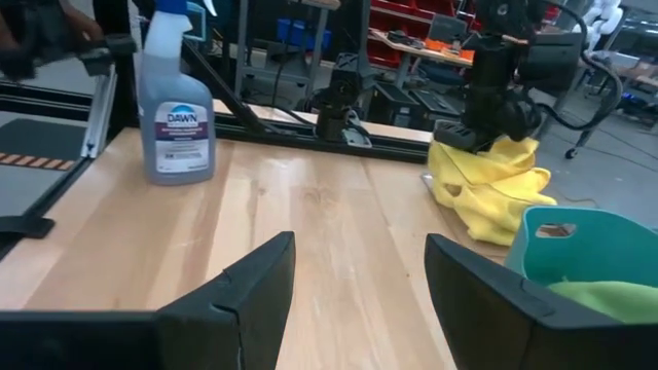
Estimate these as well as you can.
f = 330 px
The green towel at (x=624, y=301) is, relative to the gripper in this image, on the right.
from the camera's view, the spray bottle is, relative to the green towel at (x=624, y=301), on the left.
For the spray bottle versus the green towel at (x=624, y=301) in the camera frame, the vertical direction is up.
